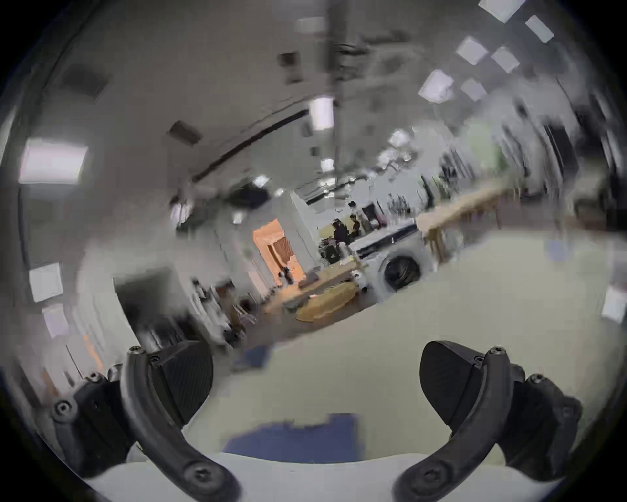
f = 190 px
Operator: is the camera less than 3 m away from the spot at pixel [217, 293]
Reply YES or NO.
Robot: NO.
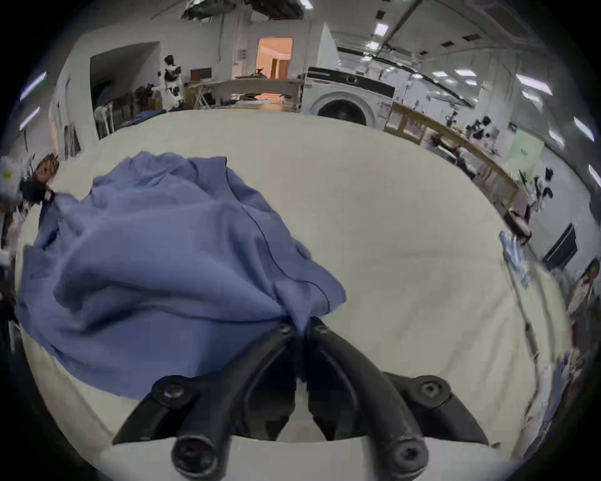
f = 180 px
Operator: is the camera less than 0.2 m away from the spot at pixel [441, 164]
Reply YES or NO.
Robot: NO.
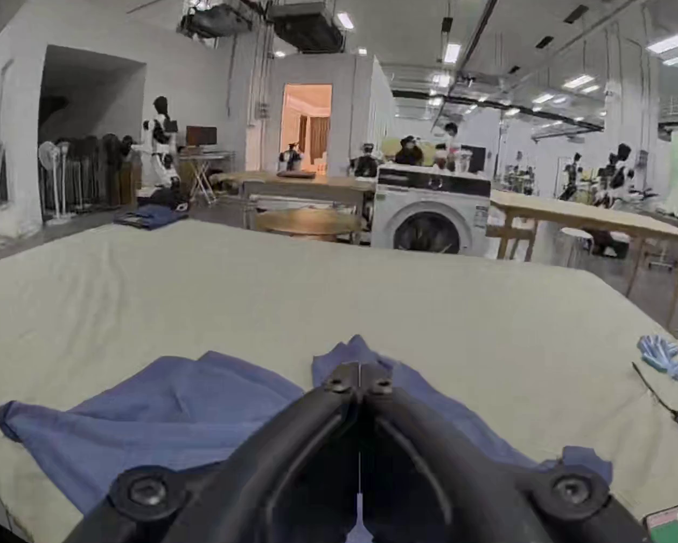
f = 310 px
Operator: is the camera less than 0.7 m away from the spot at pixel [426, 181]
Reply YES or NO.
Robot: NO.
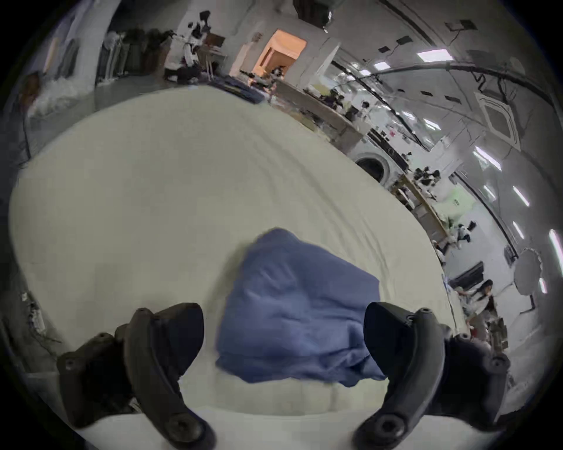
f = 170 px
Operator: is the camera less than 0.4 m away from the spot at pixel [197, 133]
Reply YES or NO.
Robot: YES.
